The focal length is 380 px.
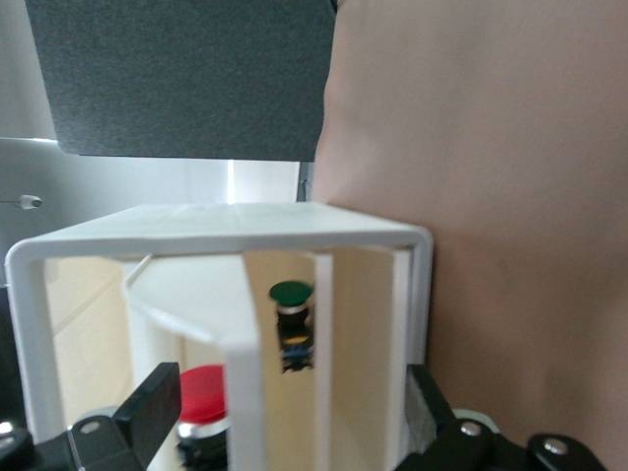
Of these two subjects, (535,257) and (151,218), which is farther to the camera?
(151,218)

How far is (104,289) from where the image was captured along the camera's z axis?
0.358 m

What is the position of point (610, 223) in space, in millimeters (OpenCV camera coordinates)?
(127, -5, 162)

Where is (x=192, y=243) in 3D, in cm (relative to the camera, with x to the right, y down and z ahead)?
(-8.1, 0.6, 25.6)

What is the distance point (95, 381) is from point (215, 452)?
0.213 meters

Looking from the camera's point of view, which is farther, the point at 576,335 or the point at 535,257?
the point at 535,257

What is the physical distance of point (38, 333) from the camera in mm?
248

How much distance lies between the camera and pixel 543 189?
0.648ft

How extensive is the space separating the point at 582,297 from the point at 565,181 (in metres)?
0.056

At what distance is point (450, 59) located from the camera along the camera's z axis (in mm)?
282

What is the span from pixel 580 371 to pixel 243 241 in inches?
7.96

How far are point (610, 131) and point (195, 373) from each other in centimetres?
22.2

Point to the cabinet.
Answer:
[225,221]

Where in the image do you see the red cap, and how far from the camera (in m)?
[201, 398], 0.177 m

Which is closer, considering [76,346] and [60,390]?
[60,390]

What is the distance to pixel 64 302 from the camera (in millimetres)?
284

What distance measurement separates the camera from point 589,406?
171 mm

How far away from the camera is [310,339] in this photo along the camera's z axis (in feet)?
1.099

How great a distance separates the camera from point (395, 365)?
32.1 centimetres
